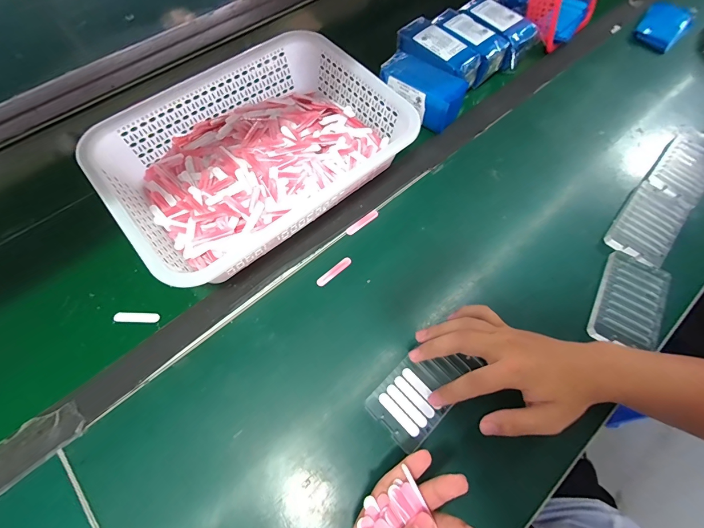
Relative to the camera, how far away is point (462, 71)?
51.6 centimetres

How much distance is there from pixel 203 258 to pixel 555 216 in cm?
46.8

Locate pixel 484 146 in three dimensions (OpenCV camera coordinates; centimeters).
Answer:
(19.8, -17.6, 50.5)

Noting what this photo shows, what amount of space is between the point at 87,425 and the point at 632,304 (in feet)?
2.023

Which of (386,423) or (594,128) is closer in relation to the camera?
(386,423)

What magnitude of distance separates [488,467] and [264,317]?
28.1 centimetres

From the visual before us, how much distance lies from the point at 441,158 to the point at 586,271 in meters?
0.247

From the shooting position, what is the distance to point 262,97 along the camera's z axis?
521 millimetres

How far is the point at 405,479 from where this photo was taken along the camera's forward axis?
0.282 m

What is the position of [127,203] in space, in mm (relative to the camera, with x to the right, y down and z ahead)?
(-258, -70, 394)

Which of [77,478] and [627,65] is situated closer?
[77,478]

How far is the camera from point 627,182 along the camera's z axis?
0.483 metres

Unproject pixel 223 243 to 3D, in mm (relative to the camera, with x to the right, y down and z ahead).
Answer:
(-161, -26, 429)

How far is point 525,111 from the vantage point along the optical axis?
0.538m

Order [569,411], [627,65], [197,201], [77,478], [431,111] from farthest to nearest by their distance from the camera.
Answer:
[627,65], [431,111], [197,201], [77,478], [569,411]

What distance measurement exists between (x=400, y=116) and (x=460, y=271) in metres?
0.218

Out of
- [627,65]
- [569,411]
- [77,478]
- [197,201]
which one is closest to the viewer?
[569,411]

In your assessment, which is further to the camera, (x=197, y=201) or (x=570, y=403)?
(x=197, y=201)

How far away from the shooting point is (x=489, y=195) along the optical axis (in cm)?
47.7

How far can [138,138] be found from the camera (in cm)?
44.9

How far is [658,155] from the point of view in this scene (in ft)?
1.650

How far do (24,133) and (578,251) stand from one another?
0.821 metres

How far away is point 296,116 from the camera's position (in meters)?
0.493
